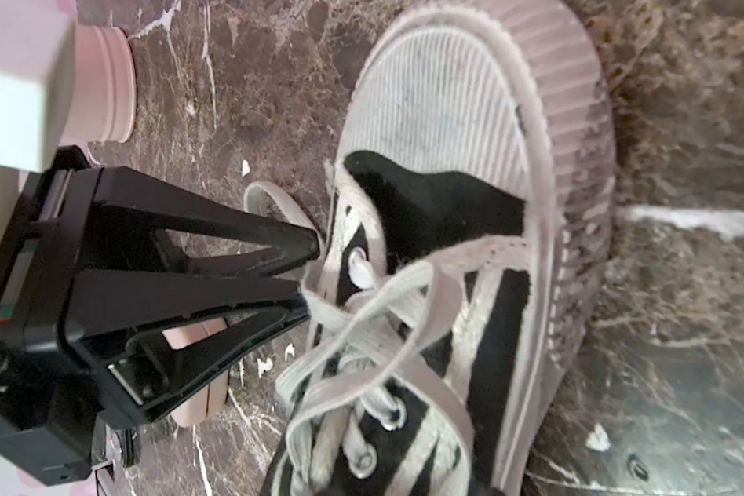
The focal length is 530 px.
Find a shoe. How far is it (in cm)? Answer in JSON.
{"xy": [448, 286], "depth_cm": 13.3}
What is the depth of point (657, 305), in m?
0.142
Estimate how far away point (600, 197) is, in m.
0.137
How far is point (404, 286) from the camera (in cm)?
14.2
